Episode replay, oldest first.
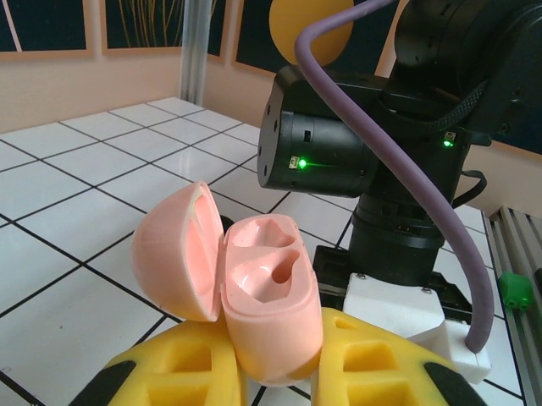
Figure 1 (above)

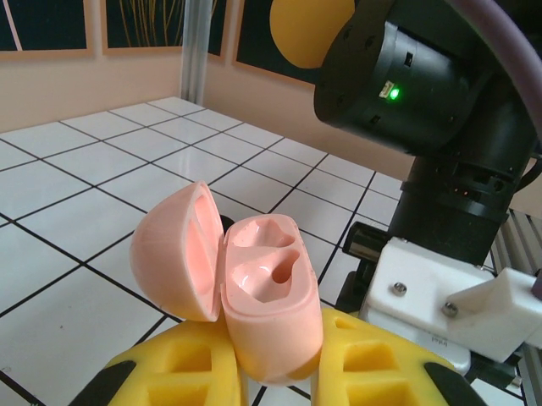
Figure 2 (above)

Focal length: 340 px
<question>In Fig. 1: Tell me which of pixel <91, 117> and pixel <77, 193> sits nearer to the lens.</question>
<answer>The closer one is pixel <77, 193>.</answer>
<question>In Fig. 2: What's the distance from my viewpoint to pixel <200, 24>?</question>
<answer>Pixel <200, 24> sits about 74.6 cm away.</answer>
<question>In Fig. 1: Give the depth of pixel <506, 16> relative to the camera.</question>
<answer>Approximately 14.5 cm.</answer>
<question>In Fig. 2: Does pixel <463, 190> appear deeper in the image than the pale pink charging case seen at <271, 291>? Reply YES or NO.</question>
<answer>YES</answer>
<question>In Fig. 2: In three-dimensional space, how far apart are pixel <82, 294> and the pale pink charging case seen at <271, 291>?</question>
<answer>About 27.1 cm, straight-line.</answer>
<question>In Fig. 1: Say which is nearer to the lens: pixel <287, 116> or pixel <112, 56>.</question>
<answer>Pixel <287, 116>.</answer>
